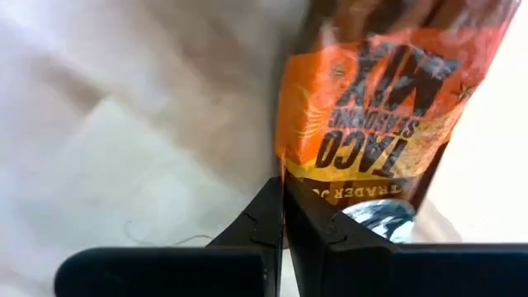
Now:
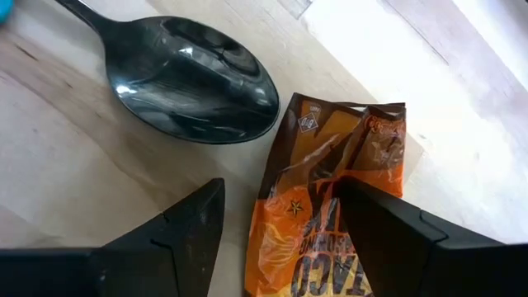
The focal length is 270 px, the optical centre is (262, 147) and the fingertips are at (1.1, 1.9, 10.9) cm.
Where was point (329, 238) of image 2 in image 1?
[370, 116]
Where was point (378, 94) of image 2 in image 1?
out of view
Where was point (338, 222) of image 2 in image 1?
[387, 99]
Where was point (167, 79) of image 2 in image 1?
out of view
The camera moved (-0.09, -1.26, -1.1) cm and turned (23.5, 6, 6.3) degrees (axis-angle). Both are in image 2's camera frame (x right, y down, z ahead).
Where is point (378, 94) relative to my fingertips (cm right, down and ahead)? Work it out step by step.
Match in image 1: out of view, so can't triangulate
Estimated depth ≈ 13.8 cm
Right of the camera = (x − centre x) × depth / focal length = (378 − 262) × 13.8 / 270 = 5.9 cm
Down from the camera = (y − centre y) × depth / focal length = (94 − 147) × 13.8 / 270 = -2.7 cm
Offset = (right, down, depth) − fingertips = (5.9, -2.7, 13.8) − (1.1, 1.9, 10.9) = (4.8, -4.6, 2.9) cm
Is that point where the fingertips would close? no
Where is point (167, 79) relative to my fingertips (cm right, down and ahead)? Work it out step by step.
Match in image 1: out of view, so can't triangulate
Estimated depth ≈ 9.4 cm
Right of the camera = (x − centre x) × depth / focal length = (167 − 262) × 9.4 / 270 = -3.3 cm
Down from the camera = (y − centre y) × depth / focal length = (79 − 147) × 9.4 / 270 = -2.4 cm
Offset = (right, down, depth) − fingertips = (-3.3, -2.4, 9.4) − (1.1, 1.9, 10.9) = (-4.4, -4.3, -1.5) cm
Is that point where the fingertips would close? no
